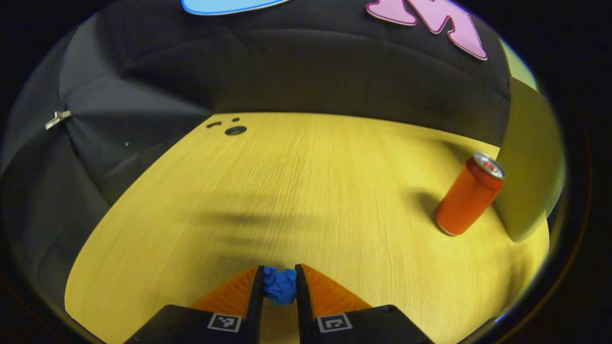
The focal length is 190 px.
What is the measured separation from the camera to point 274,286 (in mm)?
106

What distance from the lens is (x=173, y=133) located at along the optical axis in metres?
0.482

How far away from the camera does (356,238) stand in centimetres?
21.1

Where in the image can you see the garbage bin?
(529, 161)

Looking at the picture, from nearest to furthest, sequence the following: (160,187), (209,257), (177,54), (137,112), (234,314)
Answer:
(234,314) < (209,257) < (160,187) < (177,54) < (137,112)

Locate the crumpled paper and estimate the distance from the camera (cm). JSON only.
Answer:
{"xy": [280, 285], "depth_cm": 10.8}

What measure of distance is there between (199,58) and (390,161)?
0.510 meters

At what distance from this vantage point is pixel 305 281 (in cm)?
10.8

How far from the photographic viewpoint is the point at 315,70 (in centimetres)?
37.7

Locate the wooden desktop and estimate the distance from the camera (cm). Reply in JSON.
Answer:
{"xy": [283, 191], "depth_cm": 27.3}

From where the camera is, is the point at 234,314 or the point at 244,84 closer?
the point at 234,314

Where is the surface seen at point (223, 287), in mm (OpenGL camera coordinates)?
(-49, -83, -90)

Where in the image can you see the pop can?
(469,194)

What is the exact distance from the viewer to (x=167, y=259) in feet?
0.526

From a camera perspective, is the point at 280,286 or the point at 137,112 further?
the point at 137,112

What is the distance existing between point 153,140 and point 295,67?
0.485 metres

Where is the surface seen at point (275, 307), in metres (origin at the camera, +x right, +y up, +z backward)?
(-0.022, -0.141, -0.131)

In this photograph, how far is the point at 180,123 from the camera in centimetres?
47.9

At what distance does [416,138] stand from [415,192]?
247 mm

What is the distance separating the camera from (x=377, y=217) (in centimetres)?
23.8

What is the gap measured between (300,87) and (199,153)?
29.1 centimetres
